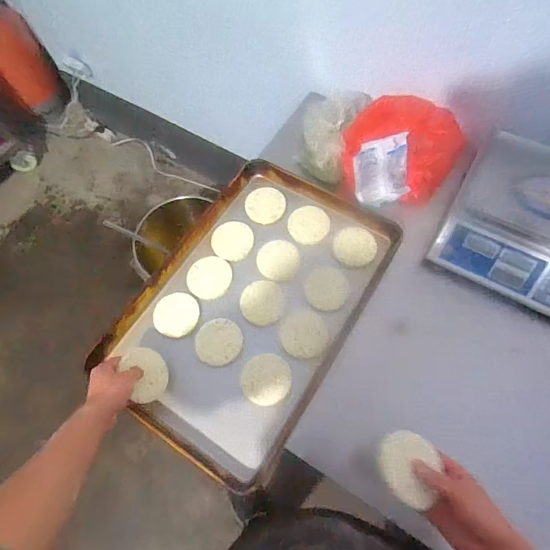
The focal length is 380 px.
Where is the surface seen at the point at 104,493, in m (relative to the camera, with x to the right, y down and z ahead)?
(-0.627, 0.805, 1.400)

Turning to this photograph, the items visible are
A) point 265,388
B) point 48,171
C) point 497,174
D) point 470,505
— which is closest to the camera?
point 470,505

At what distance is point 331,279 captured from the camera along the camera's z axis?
0.812 m

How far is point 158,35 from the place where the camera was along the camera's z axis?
1.725 m

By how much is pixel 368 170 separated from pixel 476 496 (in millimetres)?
619

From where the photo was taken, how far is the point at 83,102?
6.857 feet

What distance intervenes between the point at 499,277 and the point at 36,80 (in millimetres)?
2317

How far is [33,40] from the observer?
188.1cm

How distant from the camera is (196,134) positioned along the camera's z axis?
1.932 m

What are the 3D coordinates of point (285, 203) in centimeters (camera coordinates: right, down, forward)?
(2.6, -17.0, 89.8)

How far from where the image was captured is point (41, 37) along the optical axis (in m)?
1.749

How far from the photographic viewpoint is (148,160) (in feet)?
6.660

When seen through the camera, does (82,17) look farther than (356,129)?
Yes

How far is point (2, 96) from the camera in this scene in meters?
1.946

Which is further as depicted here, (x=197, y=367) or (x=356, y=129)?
(x=356, y=129)

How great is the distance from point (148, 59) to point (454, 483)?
6.525ft

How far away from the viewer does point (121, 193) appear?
6.586 feet

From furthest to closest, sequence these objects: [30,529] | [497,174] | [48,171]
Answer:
[48,171] → [497,174] → [30,529]

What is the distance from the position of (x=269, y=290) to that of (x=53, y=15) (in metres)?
1.798

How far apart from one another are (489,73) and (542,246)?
19.41 inches

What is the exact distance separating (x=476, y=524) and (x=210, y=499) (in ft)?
3.699

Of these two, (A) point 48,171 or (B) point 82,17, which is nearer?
(B) point 82,17

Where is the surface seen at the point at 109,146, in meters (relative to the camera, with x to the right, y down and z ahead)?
(-0.924, -0.716, 2.118)
